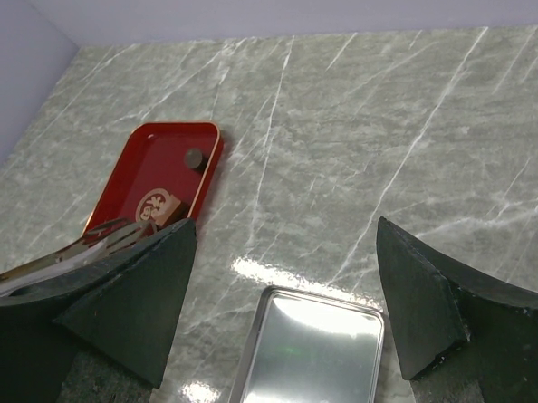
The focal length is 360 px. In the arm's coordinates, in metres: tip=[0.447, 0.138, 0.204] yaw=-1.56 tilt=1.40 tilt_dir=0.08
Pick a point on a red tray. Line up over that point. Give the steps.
Red tray: pixel (149, 165)
Where the gripper would land: (380, 306)
Error right in the image ≈ -0.297 m
Error up in the image ≈ 0.208 m
Image right, in the arm's axes = (cos(yaw), sin(yaw)) = (cos(-1.56), sin(-1.56)) = (0.011, -1.000)
Image up, in the arm's axes = (-sin(yaw), cos(yaw)) = (1.000, 0.011)
Move = error right · image right + error up · image up = -0.297 · (0.011, -1.000) + 0.208 · (1.000, 0.011) = (0.205, 0.299) m
Target = tip + move = (0.447, 0.138) + (0.205, 0.299) = (0.652, 0.437) m
Length of the move = √(0.205² + 0.299²) = 0.363 m
Already lined up (within 0.02 m)? 0.363 ≥ 0.02, so no
